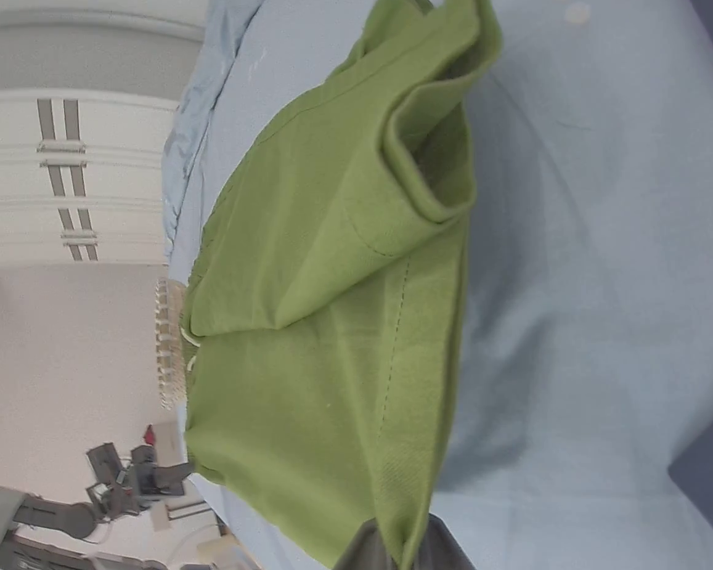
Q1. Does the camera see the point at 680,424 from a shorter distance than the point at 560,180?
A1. Yes.

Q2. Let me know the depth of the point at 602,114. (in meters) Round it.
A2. It's 0.08 meters away.

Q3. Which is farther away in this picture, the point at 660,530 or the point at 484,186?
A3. The point at 484,186 is further.

